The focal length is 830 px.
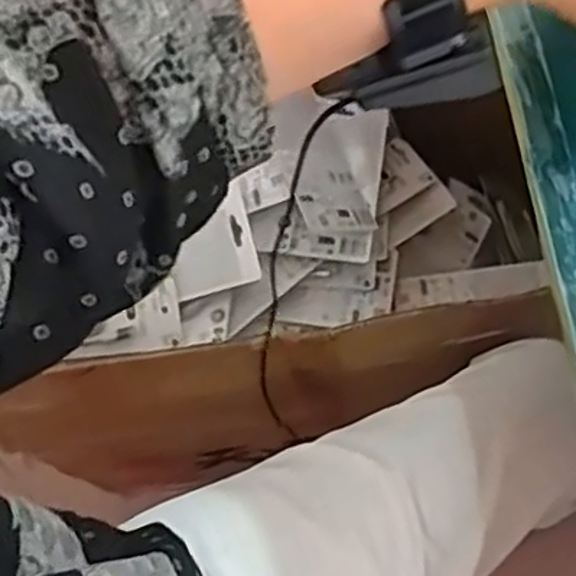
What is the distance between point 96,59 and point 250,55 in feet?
0.195

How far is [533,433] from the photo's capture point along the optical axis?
1.860ft

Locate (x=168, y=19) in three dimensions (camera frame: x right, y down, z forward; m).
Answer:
(-0.043, -0.101, 0.335)

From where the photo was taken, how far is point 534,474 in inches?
22.59

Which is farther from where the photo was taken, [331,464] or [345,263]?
[345,263]

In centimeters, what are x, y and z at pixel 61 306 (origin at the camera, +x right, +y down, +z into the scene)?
(-8.7, 0.8, 34.8)

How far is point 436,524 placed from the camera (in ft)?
1.856

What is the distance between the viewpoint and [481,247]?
3.145ft

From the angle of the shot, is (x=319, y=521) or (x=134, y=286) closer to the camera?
(x=134, y=286)

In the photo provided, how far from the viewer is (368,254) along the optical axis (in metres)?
0.832

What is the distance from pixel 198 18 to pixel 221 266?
46.9 cm

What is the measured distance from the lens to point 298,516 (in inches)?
22.02

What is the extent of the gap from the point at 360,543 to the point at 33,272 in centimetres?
30.6

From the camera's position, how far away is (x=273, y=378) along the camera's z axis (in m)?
0.738

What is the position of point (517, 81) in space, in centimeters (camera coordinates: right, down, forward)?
(12.6, -11.2, 44.5)

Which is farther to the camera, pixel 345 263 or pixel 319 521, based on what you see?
pixel 345 263

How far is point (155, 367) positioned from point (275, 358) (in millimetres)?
96

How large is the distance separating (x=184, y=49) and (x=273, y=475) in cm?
33.7

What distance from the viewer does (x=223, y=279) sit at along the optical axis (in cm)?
80.2

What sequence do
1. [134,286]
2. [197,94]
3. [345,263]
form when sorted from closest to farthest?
[197,94], [134,286], [345,263]

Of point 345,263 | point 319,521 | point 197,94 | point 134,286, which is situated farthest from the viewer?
point 345,263

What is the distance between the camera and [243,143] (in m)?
0.390

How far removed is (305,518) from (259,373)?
19.3cm
